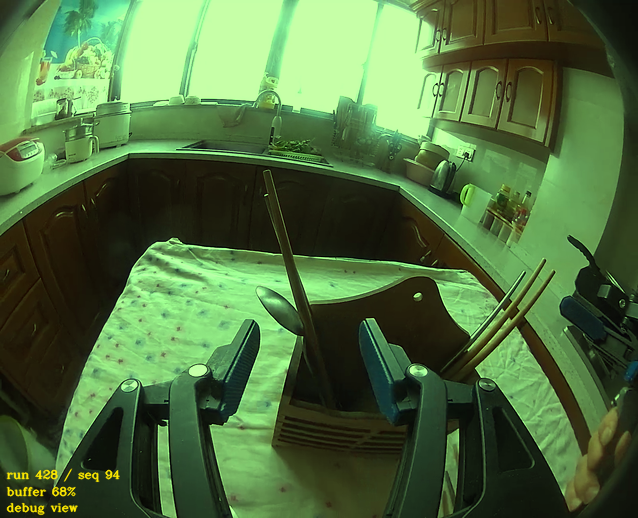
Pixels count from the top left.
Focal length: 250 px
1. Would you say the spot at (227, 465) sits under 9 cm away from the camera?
no
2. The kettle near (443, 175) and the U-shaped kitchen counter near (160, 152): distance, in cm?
151.8 cm
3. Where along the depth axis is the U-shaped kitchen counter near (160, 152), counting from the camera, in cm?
95.8 cm
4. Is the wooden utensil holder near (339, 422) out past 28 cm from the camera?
no
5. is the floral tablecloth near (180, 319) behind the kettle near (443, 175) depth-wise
no
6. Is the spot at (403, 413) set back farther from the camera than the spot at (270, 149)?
no
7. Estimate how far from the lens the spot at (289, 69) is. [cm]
136.7 cm
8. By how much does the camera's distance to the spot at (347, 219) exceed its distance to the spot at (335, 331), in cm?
106.9 cm
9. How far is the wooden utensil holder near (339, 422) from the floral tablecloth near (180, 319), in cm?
25.3 cm
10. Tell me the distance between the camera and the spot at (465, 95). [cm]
89.1 cm
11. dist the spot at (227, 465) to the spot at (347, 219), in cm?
118.8 cm
